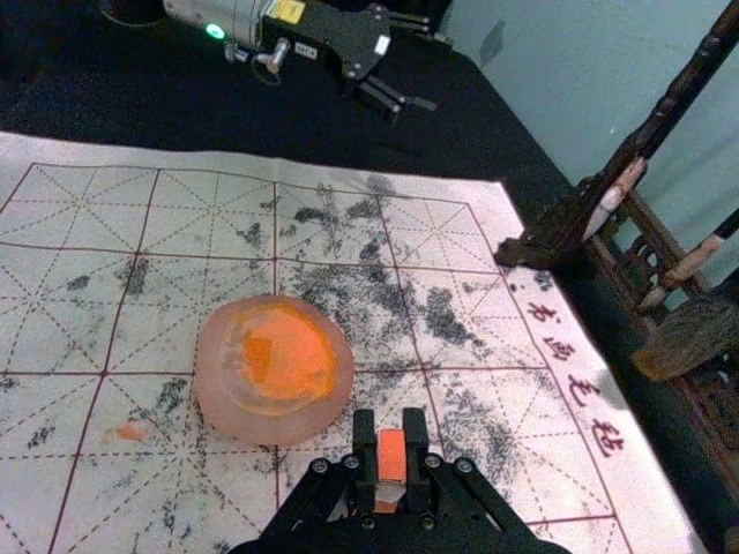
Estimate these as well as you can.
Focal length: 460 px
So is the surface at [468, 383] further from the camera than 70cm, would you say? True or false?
false
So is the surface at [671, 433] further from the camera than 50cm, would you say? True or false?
false
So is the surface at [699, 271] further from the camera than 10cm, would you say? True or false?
true
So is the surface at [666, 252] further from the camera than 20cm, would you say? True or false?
true
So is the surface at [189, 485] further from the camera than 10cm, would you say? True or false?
true
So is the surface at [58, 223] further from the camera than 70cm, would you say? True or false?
false
